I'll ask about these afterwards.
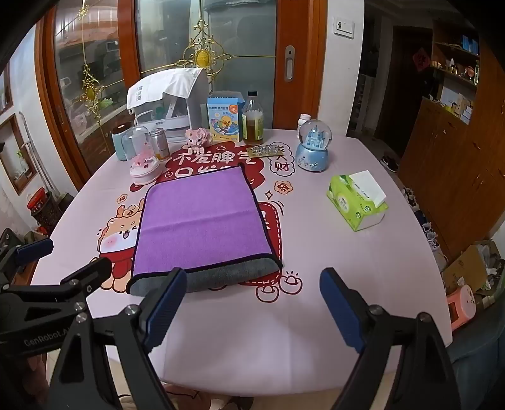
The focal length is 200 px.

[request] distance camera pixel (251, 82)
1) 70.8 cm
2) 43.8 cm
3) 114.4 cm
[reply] 1)
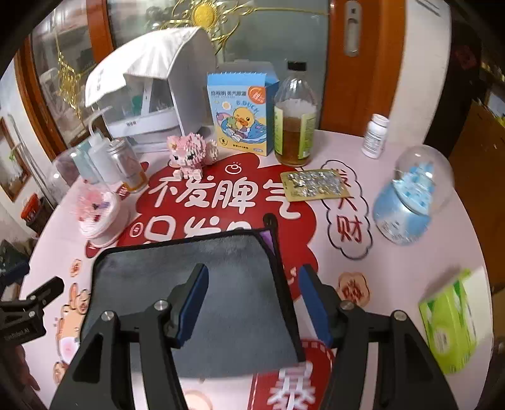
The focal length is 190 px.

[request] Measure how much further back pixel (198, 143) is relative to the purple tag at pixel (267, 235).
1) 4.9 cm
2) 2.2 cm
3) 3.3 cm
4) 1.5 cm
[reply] 1)
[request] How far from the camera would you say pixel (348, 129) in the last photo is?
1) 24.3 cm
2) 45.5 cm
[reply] 2)
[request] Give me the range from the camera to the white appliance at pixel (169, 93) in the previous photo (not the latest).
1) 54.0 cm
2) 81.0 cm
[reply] 1)
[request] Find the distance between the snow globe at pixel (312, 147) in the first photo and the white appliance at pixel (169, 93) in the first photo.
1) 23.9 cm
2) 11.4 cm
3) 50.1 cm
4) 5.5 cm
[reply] 3)
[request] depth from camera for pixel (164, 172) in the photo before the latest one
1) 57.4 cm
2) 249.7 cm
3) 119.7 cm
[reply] 1)
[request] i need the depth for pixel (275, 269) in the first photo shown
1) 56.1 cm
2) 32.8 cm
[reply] 2)
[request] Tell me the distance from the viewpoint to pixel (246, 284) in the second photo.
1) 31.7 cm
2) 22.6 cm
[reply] 2)
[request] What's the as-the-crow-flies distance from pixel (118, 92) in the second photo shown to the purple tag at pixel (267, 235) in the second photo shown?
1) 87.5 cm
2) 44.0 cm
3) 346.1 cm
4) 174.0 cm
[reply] 2)
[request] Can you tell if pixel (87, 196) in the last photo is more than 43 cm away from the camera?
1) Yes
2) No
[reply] 2)
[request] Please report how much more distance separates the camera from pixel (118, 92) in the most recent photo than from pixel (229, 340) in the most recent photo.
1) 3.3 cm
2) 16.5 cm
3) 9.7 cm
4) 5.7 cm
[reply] 3)
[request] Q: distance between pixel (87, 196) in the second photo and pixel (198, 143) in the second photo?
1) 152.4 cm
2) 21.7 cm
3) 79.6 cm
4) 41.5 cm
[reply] 2)
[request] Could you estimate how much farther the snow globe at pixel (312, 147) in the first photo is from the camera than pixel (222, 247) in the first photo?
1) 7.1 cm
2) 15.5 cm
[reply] 2)
